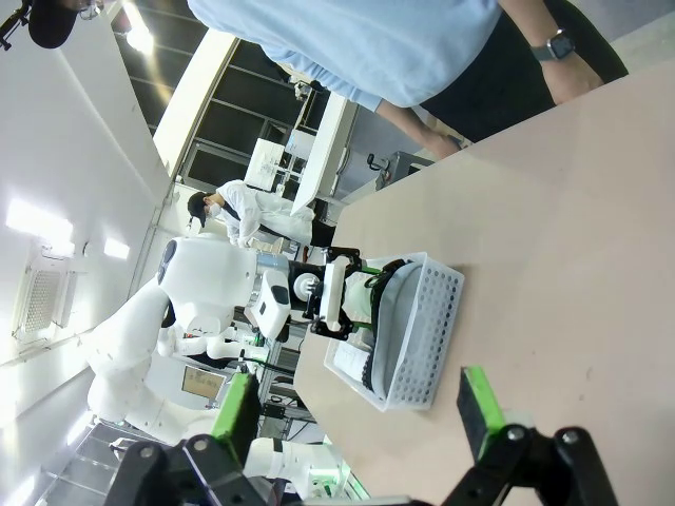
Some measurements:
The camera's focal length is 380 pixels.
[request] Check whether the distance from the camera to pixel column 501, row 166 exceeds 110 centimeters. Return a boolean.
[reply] False
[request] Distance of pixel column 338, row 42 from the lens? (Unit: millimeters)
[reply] 567 millimeters.
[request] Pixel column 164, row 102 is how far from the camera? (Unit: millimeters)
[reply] That's 4486 millimeters.
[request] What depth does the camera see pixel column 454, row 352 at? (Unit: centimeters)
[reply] 51.9 centimeters.
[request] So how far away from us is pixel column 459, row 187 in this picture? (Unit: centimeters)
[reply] 66.5 centimeters or so.
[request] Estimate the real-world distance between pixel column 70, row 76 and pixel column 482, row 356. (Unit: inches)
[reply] Estimated: 133.9 inches.
